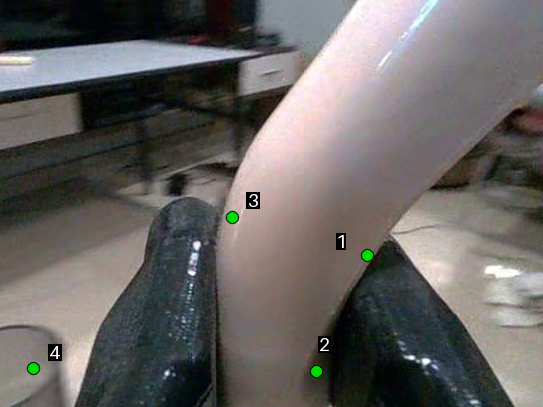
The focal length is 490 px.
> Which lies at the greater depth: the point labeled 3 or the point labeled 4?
The point labeled 4.
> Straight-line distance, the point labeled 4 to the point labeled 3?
96 centimetres.
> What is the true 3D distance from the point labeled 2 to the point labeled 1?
2 centimetres.
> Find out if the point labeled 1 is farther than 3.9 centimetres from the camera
Yes.
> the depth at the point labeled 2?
7 centimetres.
